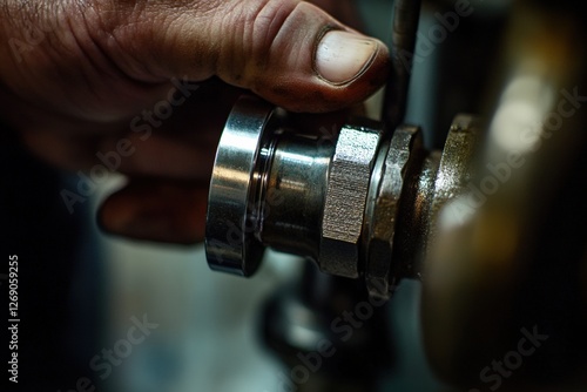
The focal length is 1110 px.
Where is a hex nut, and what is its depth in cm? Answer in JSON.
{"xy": [346, 200], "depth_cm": 24.3}
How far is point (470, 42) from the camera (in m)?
0.34
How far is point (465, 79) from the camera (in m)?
0.34
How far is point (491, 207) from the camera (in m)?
0.22
